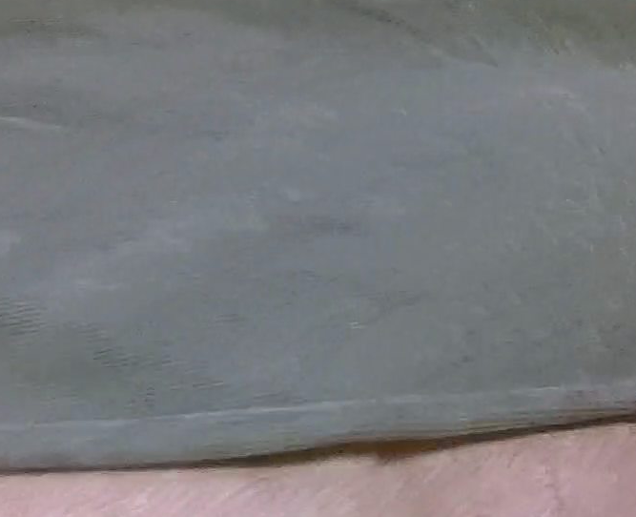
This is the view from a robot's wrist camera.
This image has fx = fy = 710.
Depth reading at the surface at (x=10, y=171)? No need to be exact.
9 inches.
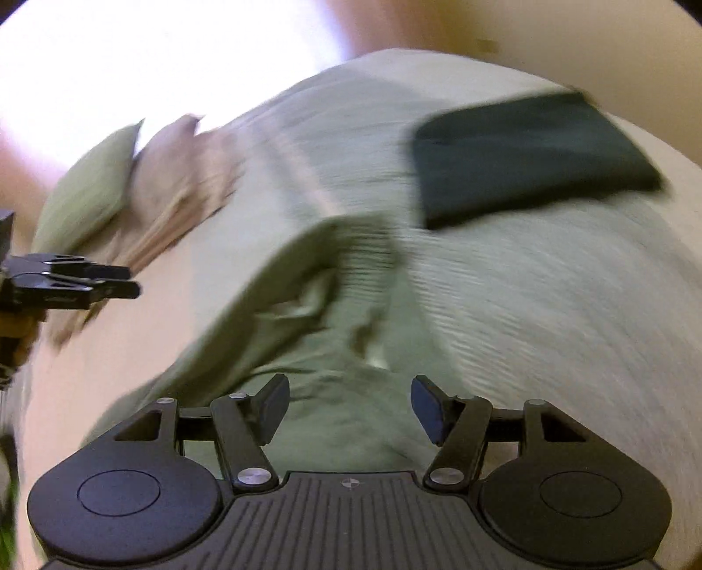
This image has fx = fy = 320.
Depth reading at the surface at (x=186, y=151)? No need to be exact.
25 inches.
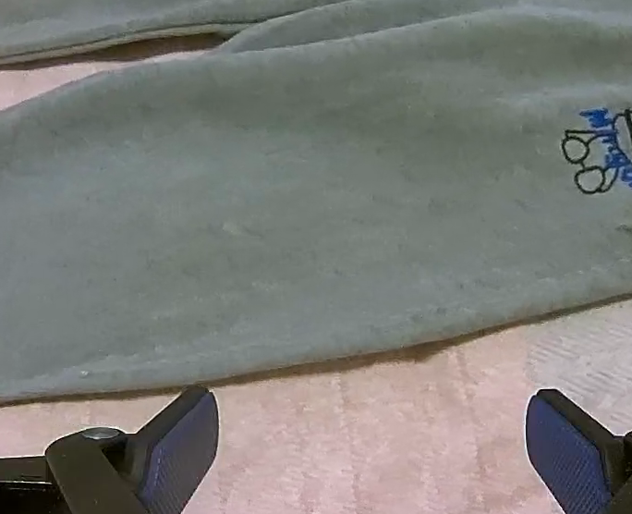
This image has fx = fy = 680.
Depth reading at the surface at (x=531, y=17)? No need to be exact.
16 inches.
